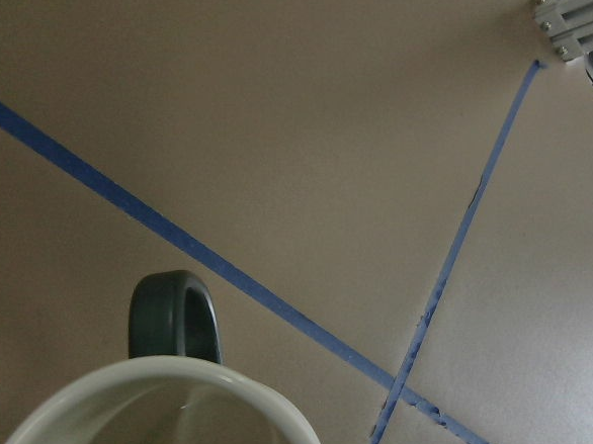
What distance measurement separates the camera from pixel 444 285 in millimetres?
414

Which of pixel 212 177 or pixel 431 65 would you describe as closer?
pixel 212 177

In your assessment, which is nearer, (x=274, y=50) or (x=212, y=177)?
(x=212, y=177)

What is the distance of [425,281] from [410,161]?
0.10 m

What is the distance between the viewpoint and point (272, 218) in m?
0.31

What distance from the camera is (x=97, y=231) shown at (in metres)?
0.24

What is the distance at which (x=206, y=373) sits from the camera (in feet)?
0.50

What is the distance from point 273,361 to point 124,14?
225 millimetres

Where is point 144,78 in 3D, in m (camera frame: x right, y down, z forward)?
(-0.084, -0.080, 0.262)

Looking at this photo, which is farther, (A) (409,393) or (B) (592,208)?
(B) (592,208)

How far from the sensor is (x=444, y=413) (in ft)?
1.34

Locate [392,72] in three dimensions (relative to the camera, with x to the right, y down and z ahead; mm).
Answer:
(76, -120, 379)

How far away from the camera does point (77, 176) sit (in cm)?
23.9

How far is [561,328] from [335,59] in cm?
41.0

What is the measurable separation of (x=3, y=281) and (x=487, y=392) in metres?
0.42

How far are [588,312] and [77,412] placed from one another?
2.012ft

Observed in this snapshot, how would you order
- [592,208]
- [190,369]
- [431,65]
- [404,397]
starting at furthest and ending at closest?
[592,208] → [431,65] → [404,397] → [190,369]

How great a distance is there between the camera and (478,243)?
0.44 m

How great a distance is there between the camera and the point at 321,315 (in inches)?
13.06

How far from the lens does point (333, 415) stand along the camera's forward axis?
337 millimetres

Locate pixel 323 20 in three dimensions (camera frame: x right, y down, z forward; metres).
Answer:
(0.019, -0.143, 0.338)

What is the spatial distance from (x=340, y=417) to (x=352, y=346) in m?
0.05

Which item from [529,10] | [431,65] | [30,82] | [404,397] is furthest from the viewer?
[529,10]
